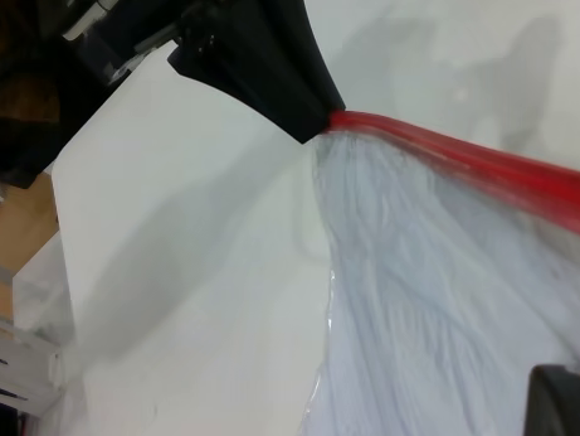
Point 175,236 — depth?
0.597 m
Give me the range from the camera to point 213,363.
0.498 m
Guess how far point 225,182 is from the lens.
0.586 m
